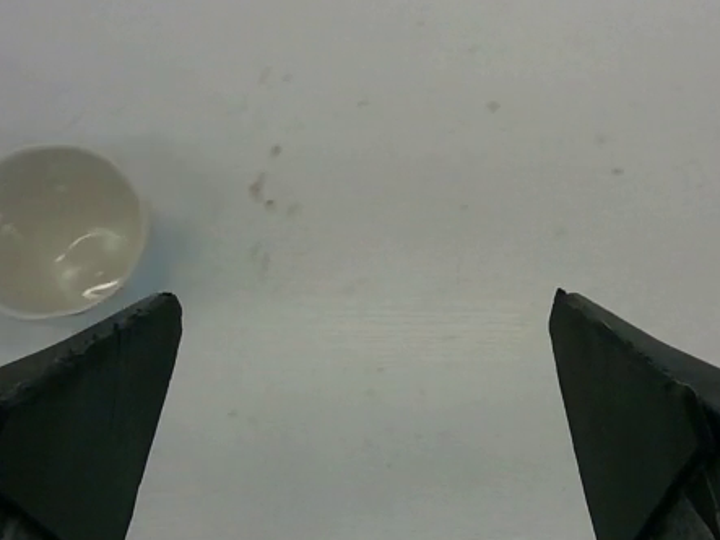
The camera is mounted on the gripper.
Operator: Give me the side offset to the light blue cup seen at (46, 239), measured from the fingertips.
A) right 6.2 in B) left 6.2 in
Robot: B)
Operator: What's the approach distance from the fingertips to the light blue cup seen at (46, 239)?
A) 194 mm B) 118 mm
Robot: B)
